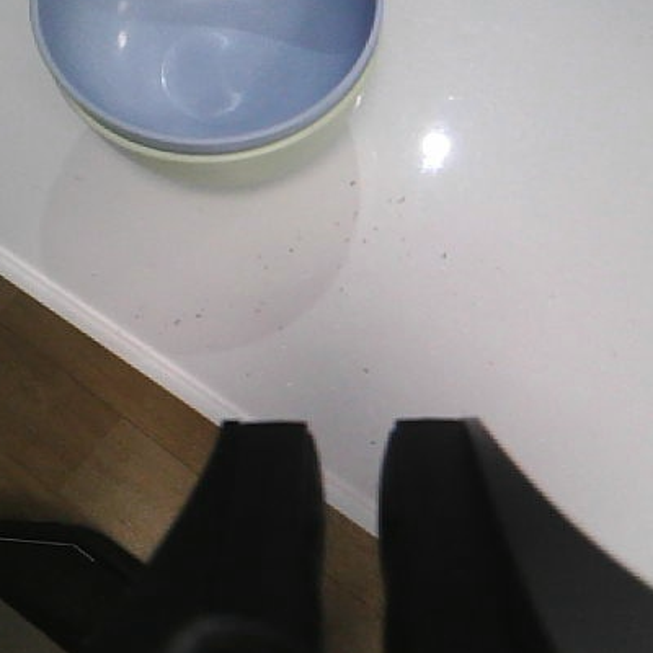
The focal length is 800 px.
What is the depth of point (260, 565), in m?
0.080
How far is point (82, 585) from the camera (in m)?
0.996
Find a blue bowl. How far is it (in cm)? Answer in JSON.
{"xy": [206, 20], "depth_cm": 37.0}
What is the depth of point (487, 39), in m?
0.394
